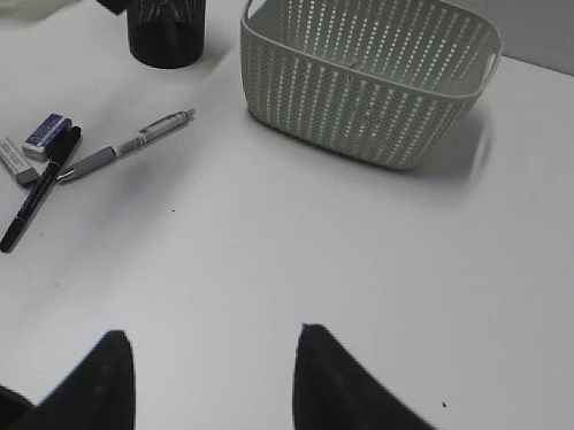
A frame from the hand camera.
Input: Quick one: depth of the black pen seen at (66, 144)? [mm] Roughly is fine.
Output: 472 mm
Input: the blue-grey pen seen at (178, 120) less than 300 mm from the end effector fingertips
Answer yes or no.
Output: no
Input: What's the spacing between the jaw tips and the basket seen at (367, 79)? [mm] Roughly is fine.
Output: 357 mm
Input: Give the horizontal offset in the image from the fingertips to the black pen seen at (66, 144). [mm] Roughly is fine.
Output: 120 mm to the left
